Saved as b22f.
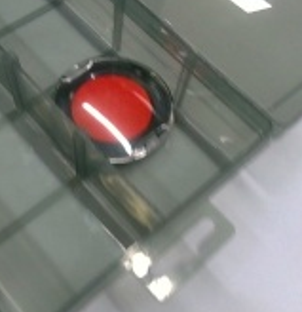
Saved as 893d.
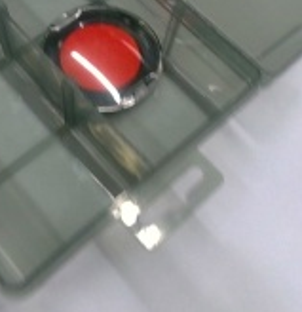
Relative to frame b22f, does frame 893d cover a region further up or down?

down

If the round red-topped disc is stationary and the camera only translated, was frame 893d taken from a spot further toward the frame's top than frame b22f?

no

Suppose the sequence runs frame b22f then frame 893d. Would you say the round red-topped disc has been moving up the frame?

yes

